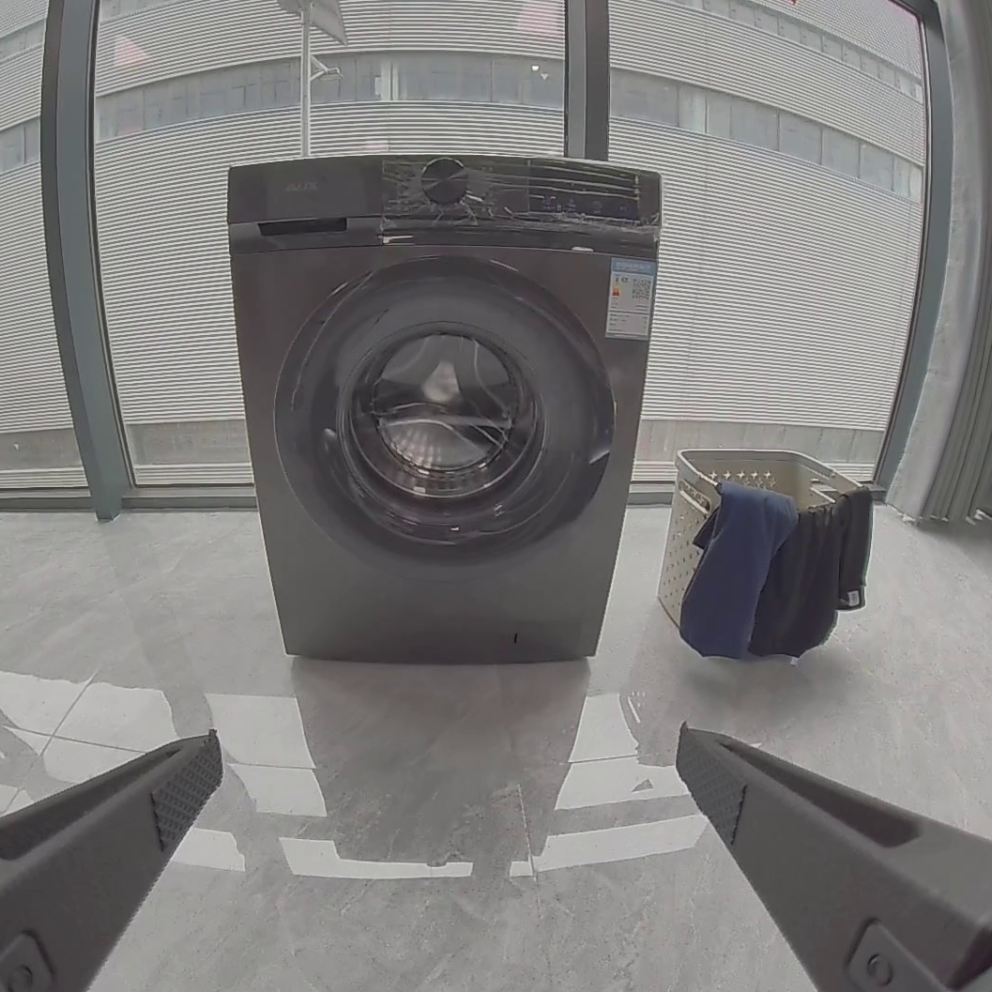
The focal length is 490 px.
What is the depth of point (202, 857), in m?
0.526
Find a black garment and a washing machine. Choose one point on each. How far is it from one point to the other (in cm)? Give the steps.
Black garment: at (817, 573), depth ≈ 77.9 cm
Washing machine: at (442, 324), depth ≈ 63.5 cm
Offset across the image ≈ 80.9 cm
Depth offset = 77.9 - 63.5 = 14.4 cm
Distance = sqrt(offset across the image^2 + depth offset^2) = sqrt(80.9^2 + 14.4^2) = 82.2 cm
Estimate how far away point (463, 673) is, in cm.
87.5
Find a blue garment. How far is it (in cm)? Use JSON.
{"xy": [755, 519], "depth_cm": 73.4}
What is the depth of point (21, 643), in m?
0.864
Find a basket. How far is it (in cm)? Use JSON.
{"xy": [792, 474], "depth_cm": 99.6}
